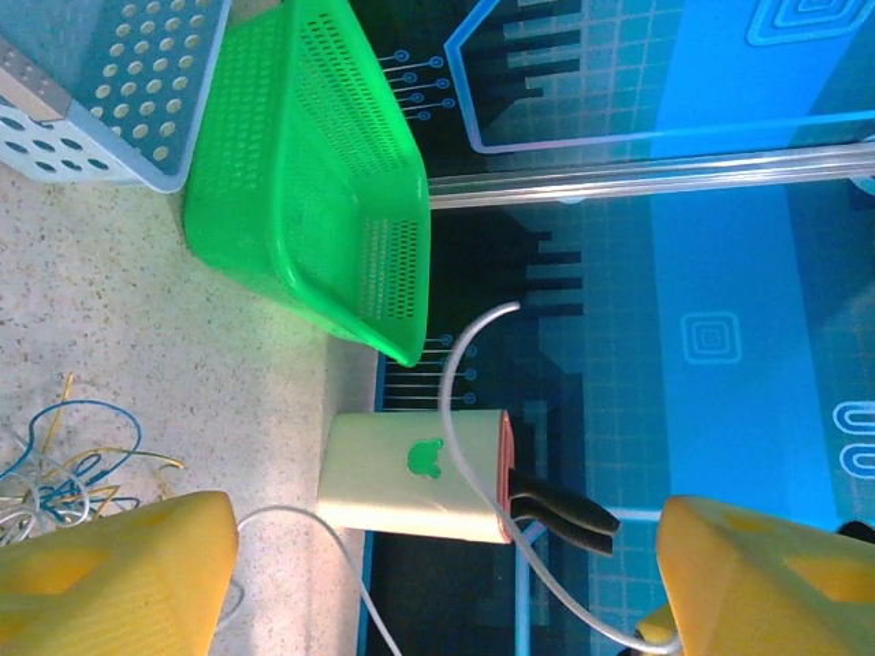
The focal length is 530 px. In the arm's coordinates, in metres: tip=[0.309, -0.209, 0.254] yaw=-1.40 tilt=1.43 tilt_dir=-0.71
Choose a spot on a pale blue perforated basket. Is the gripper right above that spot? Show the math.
Pale blue perforated basket: at (131, 62)
Going straight down, the gripper lands: left of the image
Offset right in the image ≈ 0.118 m
Offset up in the image ≈ 0.217 m
Image right, in the arm's axes = (cos(yaw), sin(yaw)) = (cos(-1.40), sin(-1.40)) = (0.170, -0.985)
Image up, in the arm's axes = (-sin(yaw), cos(yaw)) = (0.985, 0.170)
Move = offset right * image right + offset up * image up = 0.118 * (0.170, -0.985) + 0.217 * (0.985, 0.170) = (0.234, -0.079) m
Goal = tip + move = (0.309, -0.209) + (0.234, -0.079) = (0.543, -0.288) m
Distance to move = sqrt(0.234^2 + (-0.079)^2) = 0.247 m
Lined up (within 0.02 m)? 0.247 >= 0.02, so no
